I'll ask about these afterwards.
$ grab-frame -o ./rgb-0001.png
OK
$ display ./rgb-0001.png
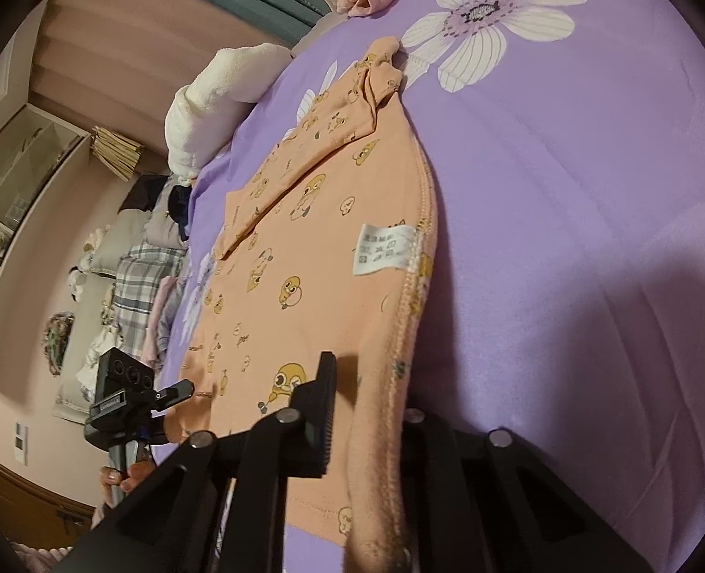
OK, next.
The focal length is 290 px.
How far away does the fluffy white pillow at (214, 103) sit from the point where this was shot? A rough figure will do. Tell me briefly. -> Roughly 468mm from the viewpoint.
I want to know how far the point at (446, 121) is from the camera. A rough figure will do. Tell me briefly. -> Estimated at 132mm.
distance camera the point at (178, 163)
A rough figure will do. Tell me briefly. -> 619mm, roughly.
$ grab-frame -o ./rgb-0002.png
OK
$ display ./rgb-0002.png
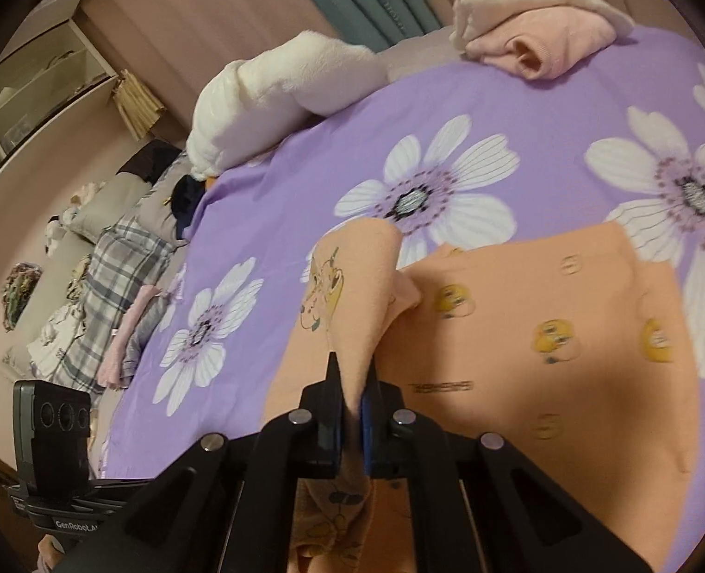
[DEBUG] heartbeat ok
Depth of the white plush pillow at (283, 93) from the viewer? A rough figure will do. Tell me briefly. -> Depth: 358mm.
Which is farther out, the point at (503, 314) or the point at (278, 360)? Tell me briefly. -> The point at (278, 360).
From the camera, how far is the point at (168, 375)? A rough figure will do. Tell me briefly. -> Roughly 359mm from the viewpoint.
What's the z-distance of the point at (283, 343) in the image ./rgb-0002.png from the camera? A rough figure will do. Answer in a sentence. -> Its depth is about 255mm.
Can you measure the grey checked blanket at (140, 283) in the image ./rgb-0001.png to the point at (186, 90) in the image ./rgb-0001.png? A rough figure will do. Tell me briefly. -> roughly 749mm
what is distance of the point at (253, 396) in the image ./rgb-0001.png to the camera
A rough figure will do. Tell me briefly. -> Close to 171mm.
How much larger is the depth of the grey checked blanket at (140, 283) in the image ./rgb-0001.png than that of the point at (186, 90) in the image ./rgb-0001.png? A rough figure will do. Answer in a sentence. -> My estimate is 400mm.
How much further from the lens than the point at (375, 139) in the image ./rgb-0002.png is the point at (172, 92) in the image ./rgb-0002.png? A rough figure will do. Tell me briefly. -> by 672mm
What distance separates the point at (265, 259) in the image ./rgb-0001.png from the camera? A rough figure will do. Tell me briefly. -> Depth: 251mm.
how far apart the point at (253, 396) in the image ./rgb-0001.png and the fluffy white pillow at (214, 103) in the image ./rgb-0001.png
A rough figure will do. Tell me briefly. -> About 606mm, straight-line.
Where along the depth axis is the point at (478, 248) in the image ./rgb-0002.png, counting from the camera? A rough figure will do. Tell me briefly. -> Looks like 179mm.
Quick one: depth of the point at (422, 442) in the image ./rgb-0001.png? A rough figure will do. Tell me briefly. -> Approximately 67mm.
